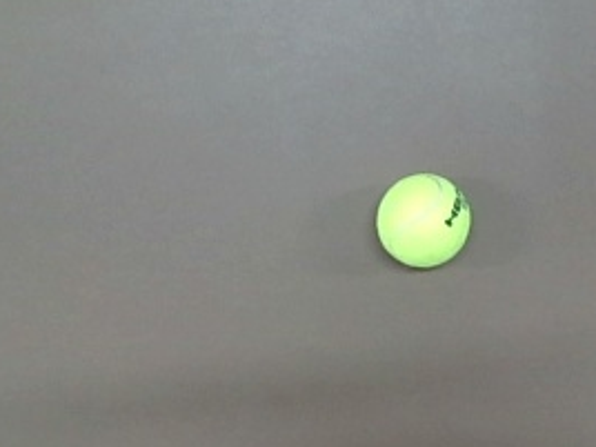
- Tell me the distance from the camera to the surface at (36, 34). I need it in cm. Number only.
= 60.3
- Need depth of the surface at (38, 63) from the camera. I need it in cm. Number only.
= 60.5
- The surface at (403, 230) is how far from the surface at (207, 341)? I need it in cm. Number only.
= 16.3
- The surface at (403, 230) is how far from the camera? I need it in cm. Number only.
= 59.7
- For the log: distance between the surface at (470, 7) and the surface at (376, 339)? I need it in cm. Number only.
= 23.8
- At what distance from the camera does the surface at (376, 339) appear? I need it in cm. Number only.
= 61.8
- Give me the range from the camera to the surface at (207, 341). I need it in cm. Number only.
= 62.5
